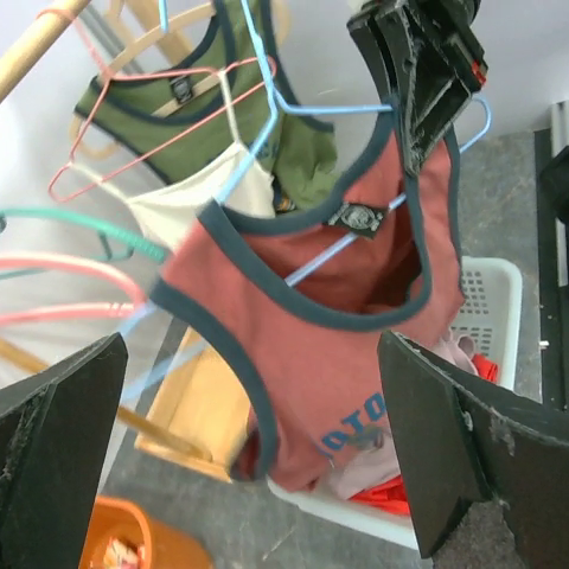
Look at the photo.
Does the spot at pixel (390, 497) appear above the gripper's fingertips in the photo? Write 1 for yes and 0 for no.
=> 0
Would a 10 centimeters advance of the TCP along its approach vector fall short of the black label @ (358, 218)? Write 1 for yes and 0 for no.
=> 1
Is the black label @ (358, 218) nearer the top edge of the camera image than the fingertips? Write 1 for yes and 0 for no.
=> 1
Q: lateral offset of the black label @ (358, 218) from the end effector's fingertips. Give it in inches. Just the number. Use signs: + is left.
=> -3.0
